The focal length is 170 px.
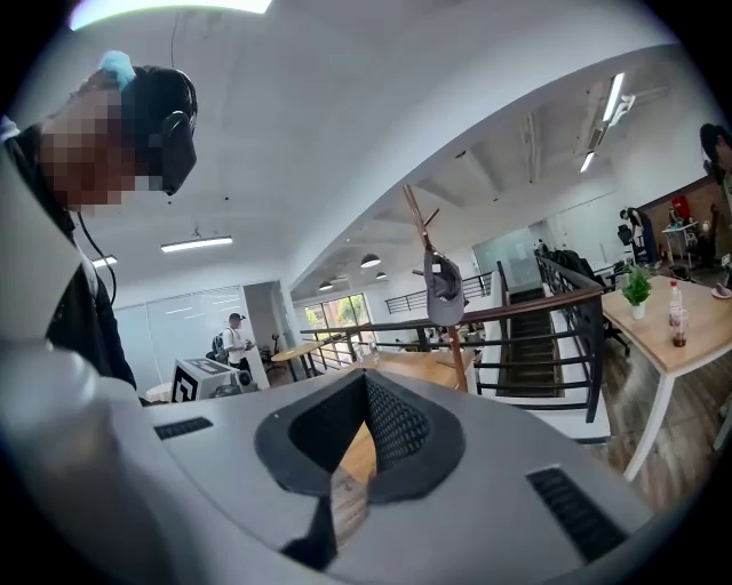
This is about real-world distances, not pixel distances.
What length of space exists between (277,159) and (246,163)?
480 mm

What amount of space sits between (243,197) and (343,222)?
226.3 centimetres

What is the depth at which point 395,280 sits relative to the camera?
7.748 m

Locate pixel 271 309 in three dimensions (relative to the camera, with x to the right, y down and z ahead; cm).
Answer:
(-260.9, 55.1, 438.3)

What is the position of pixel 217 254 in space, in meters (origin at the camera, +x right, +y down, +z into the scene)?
(-3.254, -0.762, 3.061)

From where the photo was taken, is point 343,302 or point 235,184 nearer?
point 235,184

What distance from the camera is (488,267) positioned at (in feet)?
18.665

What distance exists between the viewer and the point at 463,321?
1116 mm

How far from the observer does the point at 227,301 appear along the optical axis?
10.148ft

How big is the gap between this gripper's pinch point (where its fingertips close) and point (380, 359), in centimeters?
146.0

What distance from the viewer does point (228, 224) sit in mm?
2985

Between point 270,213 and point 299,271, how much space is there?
1.469 meters

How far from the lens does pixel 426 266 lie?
0.630 metres

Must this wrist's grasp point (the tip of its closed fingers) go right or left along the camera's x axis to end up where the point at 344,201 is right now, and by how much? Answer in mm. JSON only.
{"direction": "left", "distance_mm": 250}

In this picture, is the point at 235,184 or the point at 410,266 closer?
the point at 235,184

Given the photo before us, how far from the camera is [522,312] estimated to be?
824 millimetres

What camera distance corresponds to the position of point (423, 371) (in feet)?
3.293

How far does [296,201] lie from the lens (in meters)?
3.041

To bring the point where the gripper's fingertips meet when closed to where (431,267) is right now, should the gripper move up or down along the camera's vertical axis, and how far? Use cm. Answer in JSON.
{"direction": "up", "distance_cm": 13.3}

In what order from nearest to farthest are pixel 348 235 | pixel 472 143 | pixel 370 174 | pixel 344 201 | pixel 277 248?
pixel 472 143 → pixel 370 174 → pixel 344 201 → pixel 348 235 → pixel 277 248

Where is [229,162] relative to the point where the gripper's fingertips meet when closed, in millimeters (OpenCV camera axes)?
(-1997, -1897, 1676)

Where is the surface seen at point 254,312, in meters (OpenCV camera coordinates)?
(-2.981, 0.624, 4.109)

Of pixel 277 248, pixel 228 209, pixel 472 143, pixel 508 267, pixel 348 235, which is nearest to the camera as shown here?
pixel 472 143

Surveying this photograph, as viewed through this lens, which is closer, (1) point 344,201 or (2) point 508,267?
(1) point 344,201

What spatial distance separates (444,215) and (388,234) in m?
2.201

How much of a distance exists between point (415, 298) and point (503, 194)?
5.012m

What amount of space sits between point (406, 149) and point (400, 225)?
4552 mm
